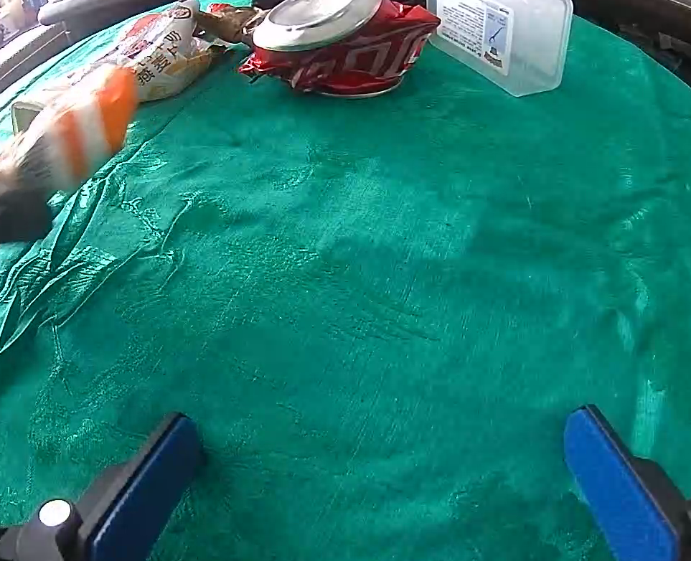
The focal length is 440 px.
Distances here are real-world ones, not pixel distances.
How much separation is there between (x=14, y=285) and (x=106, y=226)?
50 mm

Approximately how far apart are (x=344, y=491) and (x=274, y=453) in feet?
0.067

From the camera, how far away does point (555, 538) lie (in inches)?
3.33

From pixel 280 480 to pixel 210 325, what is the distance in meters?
0.053

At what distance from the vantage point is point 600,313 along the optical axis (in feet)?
0.400

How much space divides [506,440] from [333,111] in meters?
0.162

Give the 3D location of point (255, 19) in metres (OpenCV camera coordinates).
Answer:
(-0.055, -0.152, 0.223)

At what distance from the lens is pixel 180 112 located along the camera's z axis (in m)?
0.216

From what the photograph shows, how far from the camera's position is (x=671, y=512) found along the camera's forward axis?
0.057m

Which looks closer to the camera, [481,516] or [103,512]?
[103,512]

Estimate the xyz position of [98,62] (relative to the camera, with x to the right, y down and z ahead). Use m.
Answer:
(-0.141, -0.123, 0.199)

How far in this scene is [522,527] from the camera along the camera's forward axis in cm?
8.8

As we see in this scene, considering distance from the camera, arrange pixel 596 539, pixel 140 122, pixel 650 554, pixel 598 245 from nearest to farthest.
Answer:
pixel 650 554
pixel 596 539
pixel 598 245
pixel 140 122

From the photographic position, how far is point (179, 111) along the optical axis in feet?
0.711

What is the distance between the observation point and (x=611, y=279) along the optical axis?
0.129m

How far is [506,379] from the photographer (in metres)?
0.112

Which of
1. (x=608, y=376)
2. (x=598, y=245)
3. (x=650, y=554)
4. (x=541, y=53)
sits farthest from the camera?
(x=541, y=53)

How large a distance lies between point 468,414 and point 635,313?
0.221 ft

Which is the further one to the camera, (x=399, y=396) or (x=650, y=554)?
(x=399, y=396)

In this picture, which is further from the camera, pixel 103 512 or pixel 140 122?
pixel 140 122

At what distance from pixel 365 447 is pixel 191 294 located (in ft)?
0.246

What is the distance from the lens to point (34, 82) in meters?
0.310

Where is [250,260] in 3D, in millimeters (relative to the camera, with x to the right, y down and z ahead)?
(-32, -7, 146)
